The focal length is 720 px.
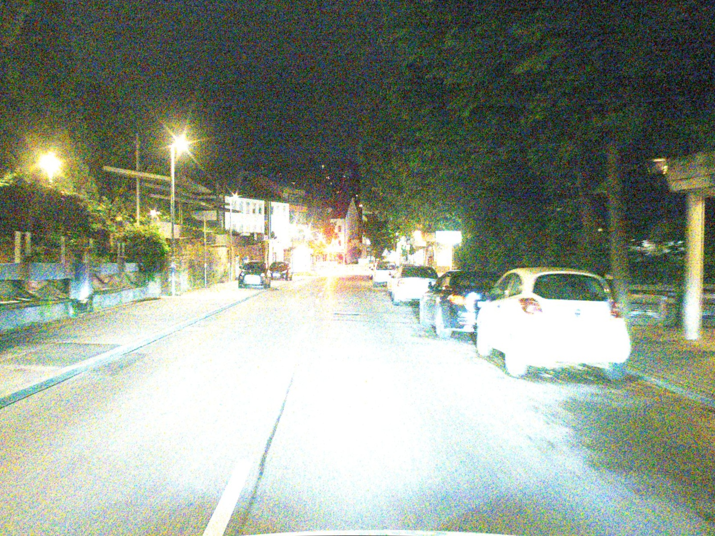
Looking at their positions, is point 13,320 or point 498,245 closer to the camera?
point 13,320

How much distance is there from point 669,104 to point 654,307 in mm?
5934

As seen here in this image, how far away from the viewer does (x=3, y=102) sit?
26.9 metres

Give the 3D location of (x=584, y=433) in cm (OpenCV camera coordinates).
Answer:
(216, 149, 687)

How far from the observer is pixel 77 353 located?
11.8m

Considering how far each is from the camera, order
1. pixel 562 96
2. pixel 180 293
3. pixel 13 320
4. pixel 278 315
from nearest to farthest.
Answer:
pixel 562 96 → pixel 13 320 → pixel 278 315 → pixel 180 293

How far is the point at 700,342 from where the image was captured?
1335 centimetres

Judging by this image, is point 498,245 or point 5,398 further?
point 498,245

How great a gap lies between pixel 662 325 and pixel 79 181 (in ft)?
152

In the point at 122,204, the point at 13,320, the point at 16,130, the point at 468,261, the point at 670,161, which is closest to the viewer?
the point at 670,161

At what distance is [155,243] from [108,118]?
53446 millimetres

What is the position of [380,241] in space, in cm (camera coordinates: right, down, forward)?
(251, -266, 7652)

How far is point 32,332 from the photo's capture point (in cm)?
1498

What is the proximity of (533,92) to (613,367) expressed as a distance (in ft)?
23.6

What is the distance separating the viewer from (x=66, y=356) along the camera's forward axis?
1147cm

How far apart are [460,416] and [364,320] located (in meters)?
12.3

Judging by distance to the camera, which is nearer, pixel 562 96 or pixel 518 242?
pixel 562 96

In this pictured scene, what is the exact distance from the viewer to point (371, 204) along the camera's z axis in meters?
43.0

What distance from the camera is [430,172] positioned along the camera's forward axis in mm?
24643

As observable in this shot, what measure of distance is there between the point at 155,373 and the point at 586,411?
19.8 feet

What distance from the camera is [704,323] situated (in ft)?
45.2

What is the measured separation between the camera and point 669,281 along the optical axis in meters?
17.1

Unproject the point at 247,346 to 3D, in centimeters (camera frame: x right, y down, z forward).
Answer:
(-209, 142, 1363)
